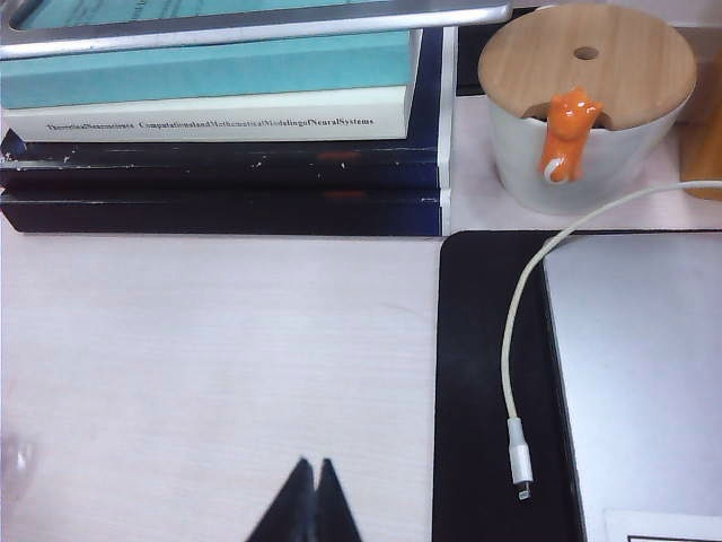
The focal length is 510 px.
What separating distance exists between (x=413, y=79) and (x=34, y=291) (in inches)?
10.87

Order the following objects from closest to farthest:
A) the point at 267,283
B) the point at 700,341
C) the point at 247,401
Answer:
1. the point at 700,341
2. the point at 247,401
3. the point at 267,283

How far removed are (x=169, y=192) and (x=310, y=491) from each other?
10.82 inches

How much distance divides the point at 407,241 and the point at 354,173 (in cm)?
5.4

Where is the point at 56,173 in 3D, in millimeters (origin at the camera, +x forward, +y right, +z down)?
(322, -194, -60)

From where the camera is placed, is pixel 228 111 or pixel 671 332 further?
pixel 228 111

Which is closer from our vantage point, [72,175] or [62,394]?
[62,394]

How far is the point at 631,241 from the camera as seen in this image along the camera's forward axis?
10.50 inches

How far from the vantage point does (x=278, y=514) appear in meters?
0.08

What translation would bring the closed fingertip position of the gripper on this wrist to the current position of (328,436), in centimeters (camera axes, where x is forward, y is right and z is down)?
(15.5, -1.0, 4.4)

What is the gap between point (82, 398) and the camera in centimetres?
28.2

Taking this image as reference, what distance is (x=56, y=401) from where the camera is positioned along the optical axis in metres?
0.28

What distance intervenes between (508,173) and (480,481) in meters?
0.17

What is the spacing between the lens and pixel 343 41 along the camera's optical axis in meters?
0.27

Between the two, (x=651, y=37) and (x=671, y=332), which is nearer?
(x=671, y=332)

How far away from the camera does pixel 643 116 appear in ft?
0.79

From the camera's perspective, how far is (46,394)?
0.29m

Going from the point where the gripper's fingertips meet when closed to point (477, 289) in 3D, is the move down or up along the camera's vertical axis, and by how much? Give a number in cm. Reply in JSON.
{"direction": "up", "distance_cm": 2.6}

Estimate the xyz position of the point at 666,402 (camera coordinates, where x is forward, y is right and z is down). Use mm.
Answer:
(218, 126, 56)

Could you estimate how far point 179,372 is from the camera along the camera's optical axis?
0.28 metres

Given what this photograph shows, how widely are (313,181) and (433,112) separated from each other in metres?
0.08

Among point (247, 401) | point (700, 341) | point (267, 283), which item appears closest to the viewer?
point (700, 341)

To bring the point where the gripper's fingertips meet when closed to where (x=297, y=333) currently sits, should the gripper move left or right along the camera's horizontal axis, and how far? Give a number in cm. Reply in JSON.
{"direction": "left", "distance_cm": 3.1}

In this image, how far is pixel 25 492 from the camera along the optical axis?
0.832 feet

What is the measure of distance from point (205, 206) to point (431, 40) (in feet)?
0.62

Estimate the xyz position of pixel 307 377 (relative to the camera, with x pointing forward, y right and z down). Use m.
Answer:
(0.271, -0.032, 0.057)

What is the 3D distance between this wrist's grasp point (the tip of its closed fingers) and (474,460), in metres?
0.16
